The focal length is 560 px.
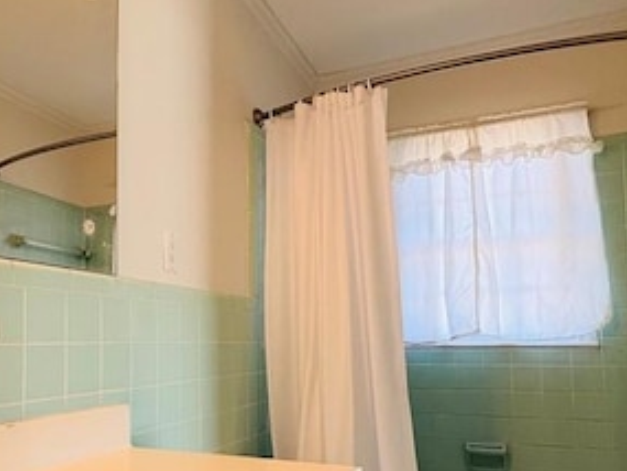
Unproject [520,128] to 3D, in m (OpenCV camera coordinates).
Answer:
(0.78, -0.40, 2.39)

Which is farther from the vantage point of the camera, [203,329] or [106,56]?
[203,329]

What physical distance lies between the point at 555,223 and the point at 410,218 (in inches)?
21.2

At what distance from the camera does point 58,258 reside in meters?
1.08

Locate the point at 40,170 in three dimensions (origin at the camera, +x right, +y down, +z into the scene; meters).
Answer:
(-0.56, -0.13, 1.09)

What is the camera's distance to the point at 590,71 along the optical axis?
2464mm

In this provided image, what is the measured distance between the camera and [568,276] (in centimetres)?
224

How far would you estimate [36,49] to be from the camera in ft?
3.69

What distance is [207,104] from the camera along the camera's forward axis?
176 cm

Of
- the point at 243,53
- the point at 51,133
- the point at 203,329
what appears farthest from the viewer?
the point at 243,53

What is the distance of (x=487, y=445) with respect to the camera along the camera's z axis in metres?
2.30

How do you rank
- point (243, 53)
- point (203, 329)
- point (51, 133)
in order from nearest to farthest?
point (51, 133) < point (203, 329) < point (243, 53)

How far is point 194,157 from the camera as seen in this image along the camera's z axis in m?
1.65

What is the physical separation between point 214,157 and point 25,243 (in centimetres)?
84

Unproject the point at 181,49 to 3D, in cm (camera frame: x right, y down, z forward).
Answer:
(-39, -52, 162)

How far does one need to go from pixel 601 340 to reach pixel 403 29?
1444 mm

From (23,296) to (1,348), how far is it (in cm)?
11

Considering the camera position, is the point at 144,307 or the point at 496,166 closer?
the point at 144,307

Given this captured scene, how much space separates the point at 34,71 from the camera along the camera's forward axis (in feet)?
3.65

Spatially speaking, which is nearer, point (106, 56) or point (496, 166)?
point (106, 56)

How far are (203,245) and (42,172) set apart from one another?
2.04 feet

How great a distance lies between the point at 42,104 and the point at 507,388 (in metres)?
2.02
